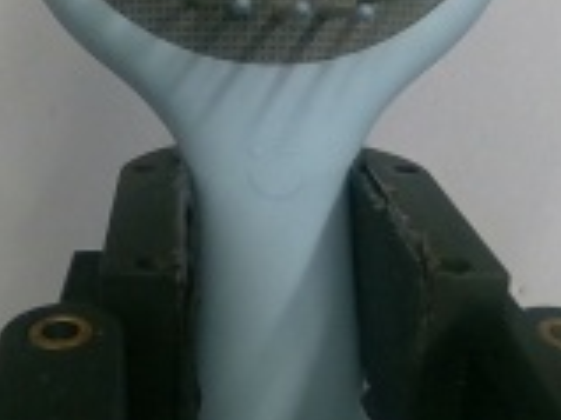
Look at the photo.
Operator: The point at (301, 44) — depth?
(A) 10 centimetres
(B) 15 centimetres
Robot: (A) 10 centimetres
Operator: How far is the point at (8, 400) from me, looking through this camera?
(A) 6 centimetres
(B) 4 centimetres
(C) 3 centimetres
(D) 2 centimetres
Robot: (A) 6 centimetres
Operator: Is it more than 10 centimetres from the camera to the point at (121, 284)?
(A) Yes
(B) No
Robot: (B) No
Operator: How far is the point at (209, 171) from me, looking through this camera?
(A) 5 centimetres
(B) 10 centimetres
(C) 3 centimetres
Robot: (B) 10 centimetres
Operator: Give me the depth of the point at (552, 142).
(A) 20 centimetres
(B) 30 centimetres
Robot: (A) 20 centimetres
Operator: What's the z-distance of the point at (361, 308) from the camera?
(A) 18 centimetres
(B) 10 centimetres
Robot: (B) 10 centimetres
